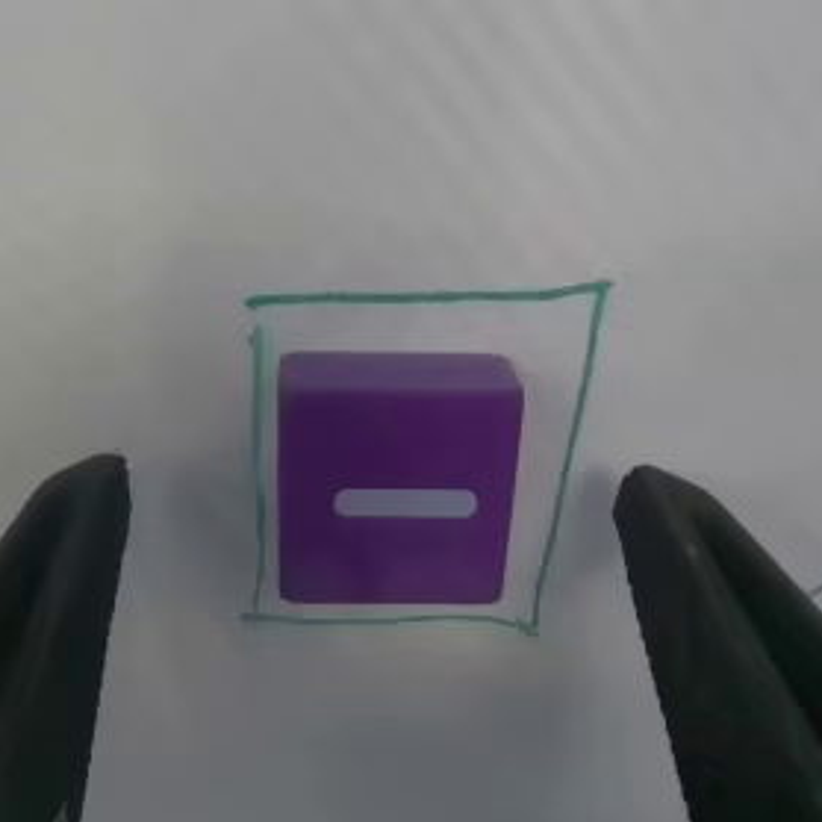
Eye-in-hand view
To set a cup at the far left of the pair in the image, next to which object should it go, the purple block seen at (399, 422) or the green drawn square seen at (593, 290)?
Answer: the purple block
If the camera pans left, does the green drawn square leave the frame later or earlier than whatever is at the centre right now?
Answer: earlier
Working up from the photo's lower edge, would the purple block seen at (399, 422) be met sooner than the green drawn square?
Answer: yes
